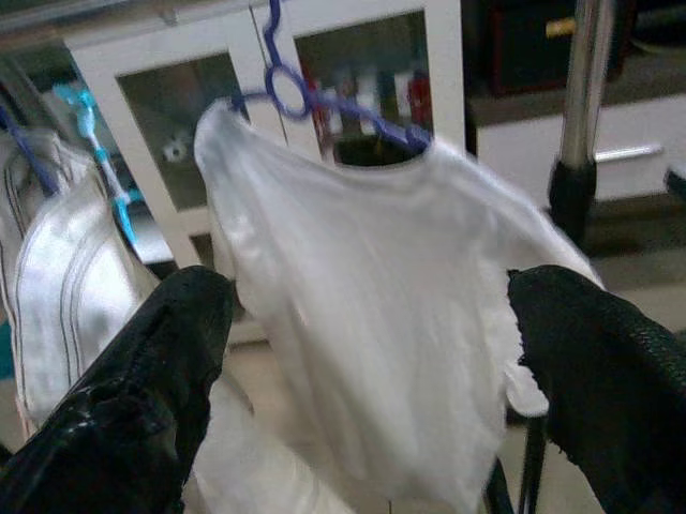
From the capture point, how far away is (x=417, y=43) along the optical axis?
2.642 ft

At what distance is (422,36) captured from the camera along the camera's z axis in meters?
0.784

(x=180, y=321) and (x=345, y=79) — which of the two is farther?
(x=345, y=79)

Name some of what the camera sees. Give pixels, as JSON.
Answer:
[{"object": "T-shirt", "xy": [375, 299]}]

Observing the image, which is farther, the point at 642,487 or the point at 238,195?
the point at 238,195

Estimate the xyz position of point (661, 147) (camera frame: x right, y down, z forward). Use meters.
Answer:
(0.646, -0.214, 0.870)

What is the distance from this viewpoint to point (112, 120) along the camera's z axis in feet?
2.800

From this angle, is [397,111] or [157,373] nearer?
[157,373]

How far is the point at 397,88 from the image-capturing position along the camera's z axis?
884 millimetres

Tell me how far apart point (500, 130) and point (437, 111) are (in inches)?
5.22

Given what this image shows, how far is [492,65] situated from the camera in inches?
33.61

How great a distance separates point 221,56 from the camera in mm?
802

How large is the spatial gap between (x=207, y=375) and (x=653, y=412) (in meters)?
0.073

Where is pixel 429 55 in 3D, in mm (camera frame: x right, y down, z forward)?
(155, -360, 782)

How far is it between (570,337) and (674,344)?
0.056 feet

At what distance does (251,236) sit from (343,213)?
0.303 ft

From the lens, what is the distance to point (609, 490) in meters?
0.070

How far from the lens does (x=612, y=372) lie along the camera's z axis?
0.069m
